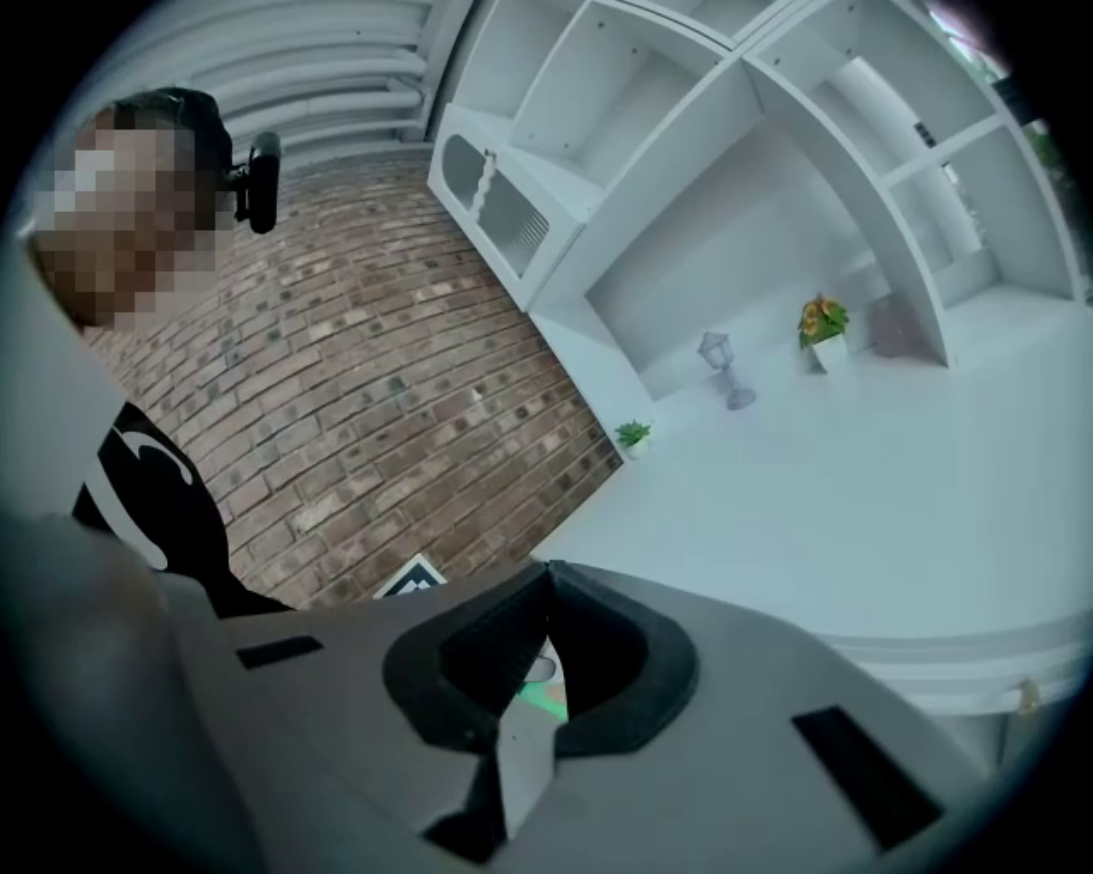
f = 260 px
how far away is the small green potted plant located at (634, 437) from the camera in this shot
Somewhere near 64.5 cm.
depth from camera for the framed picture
Approximately 22.3 cm.
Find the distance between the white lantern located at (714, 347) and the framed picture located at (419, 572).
Just about 66.9 cm.
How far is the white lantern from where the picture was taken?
Close to 50.9 cm.
